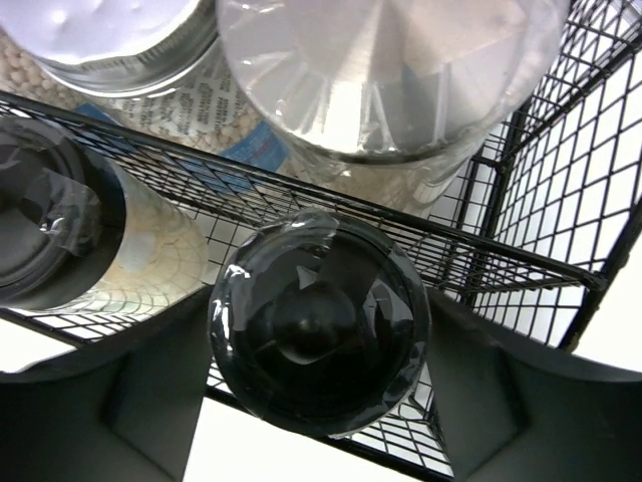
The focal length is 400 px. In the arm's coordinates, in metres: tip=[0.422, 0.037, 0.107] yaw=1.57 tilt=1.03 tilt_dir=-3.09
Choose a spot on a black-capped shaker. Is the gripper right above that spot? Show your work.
Black-capped shaker: pixel (319, 346)
Going straight down, the gripper lands at: (317, 294)
Error right in the image: about 0.004 m
Error up in the image: about -0.015 m
Image right, in the arm's axes = (cos(yaw), sin(yaw)) = (cos(1.57), sin(1.57)) = (0.001, 1.000)
Image up, in the arm's axes = (-sin(yaw), cos(yaw)) = (-1.000, 0.001)
Move = error right * image right + error up * image up = 0.004 * (0.001, 1.000) + (-0.015) * (-1.000, 0.001) = (0.015, 0.004) m
Target = tip + move = (0.422, 0.037) + (0.015, 0.004) = (0.437, 0.041) m
Distance to move = sqrt(0.015^2 + 0.004^2) = 0.016 m
Lined up (within 0.02 m)? 0.016 < 0.02, so yes
